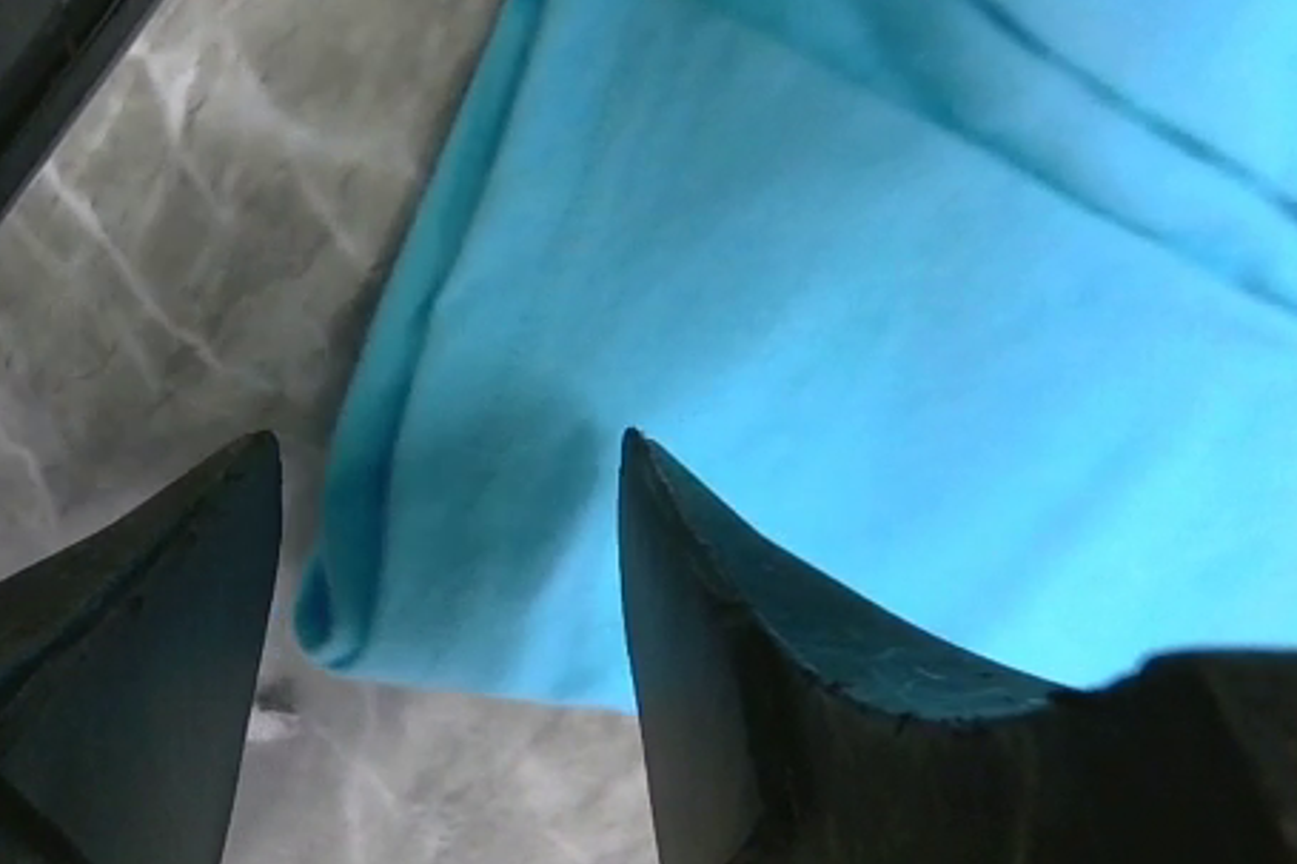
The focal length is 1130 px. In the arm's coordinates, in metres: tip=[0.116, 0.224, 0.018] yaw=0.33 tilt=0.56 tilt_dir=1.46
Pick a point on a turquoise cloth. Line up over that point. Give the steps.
Turquoise cloth: at (907, 158)
Spot straight below the gripper: (431, 434)
Gap right in the image ~ 0.070 m
Gap up in the image ~ 0.035 m
Image right, in the arm's axes = (cos(yaw), sin(yaw)) = (cos(0.33), sin(0.33)) = (0.946, 0.324)
Image up, in the arm's axes = (-sin(yaw), cos(yaw)) = (-0.324, 0.946)
Move = gap right * image right + gap up * image up = 0.070 * (0.946, 0.324) + 0.035 * (-0.324, 0.946) = (0.055, 0.056) m
Goal = tip + move = (0.116, 0.224) + (0.055, 0.056) = (0.171, 0.280) m
Length of the move = sqrt(0.055**2 + 0.056**2) = 0.078 m
Already lined up (within 0.02 m)? 0.078 >= 0.02, so no
